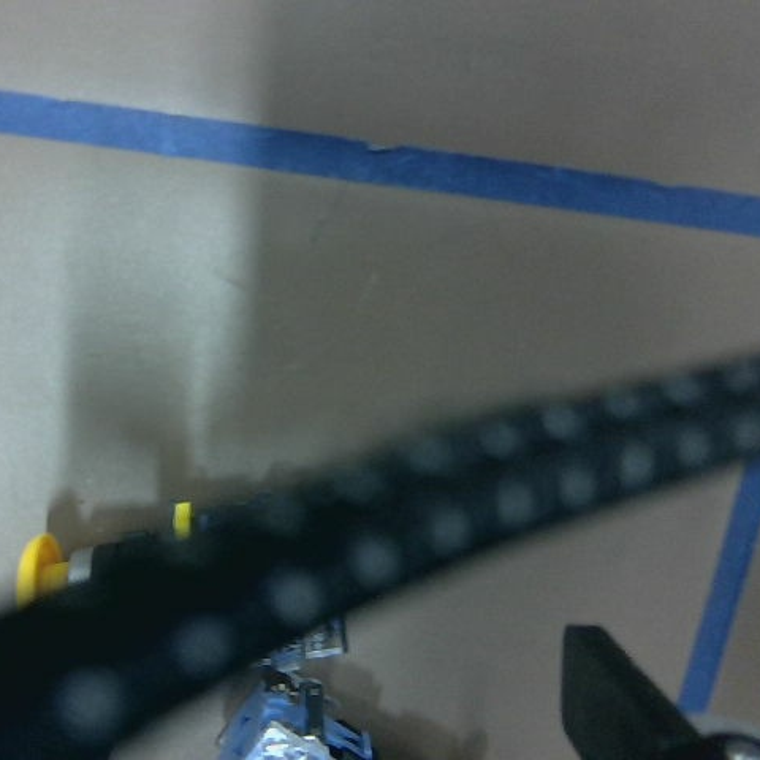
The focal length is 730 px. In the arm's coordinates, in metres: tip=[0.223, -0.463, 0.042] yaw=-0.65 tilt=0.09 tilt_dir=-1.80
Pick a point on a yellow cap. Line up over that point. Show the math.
Yellow cap: at (43, 569)
Spot straight below the gripper: (326, 617)
Error right in the image ≈ -0.072 m
Error up in the image ≈ 0.003 m
Image right, in the arm's axes = (cos(yaw), sin(yaw)) = (cos(-0.65), sin(-0.65)) = (0.796, -0.605)
Image up, in the arm's axes = (-sin(yaw), cos(yaw)) = (0.605, 0.796)
Move = error right × image right + error up × image up = -0.072 × (0.796, -0.605) + 0.003 × (0.605, 0.796) = (-0.055, 0.046) m
Goal = tip + move = (0.223, -0.463) + (-0.055, 0.046) = (0.168, -0.417) m
Length of the move = √((-0.055)² + 0.046²) = 0.072 m
Lined up already (within 0.02 m)? 0.072 ≥ 0.02, so no
